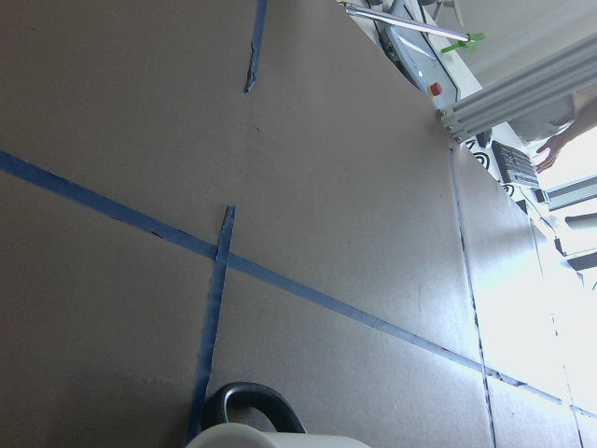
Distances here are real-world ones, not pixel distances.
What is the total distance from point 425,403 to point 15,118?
1.252ft

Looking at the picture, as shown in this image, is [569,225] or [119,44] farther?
[569,225]

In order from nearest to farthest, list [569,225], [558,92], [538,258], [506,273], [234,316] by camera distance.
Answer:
[234,316], [558,92], [506,273], [538,258], [569,225]

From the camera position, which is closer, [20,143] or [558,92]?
[20,143]

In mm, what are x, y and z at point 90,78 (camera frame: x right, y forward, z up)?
(-117, 244, 83)

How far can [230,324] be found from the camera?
262 mm

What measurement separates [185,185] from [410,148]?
375mm

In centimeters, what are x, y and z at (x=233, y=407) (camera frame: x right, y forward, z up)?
(-3.7, 24.6, -10.2)

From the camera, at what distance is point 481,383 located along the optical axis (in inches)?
19.82

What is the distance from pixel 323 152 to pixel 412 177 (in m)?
0.183

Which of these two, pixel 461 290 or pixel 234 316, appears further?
pixel 461 290

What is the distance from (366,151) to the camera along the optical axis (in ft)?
1.534

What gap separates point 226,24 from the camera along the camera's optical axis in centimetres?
35.4

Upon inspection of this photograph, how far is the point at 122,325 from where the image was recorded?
214 millimetres

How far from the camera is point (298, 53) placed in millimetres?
427

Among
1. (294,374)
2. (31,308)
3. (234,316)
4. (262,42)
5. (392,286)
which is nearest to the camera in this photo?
(31,308)

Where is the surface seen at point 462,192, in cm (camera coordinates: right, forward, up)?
(25.0, 66.4, 5.2)

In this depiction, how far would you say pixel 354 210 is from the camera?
0.411 m

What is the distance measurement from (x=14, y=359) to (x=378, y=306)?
0.285 m

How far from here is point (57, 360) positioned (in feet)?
0.616

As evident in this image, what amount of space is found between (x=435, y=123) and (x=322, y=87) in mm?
302

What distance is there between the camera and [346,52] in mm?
512

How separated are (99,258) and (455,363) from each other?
39.2 cm
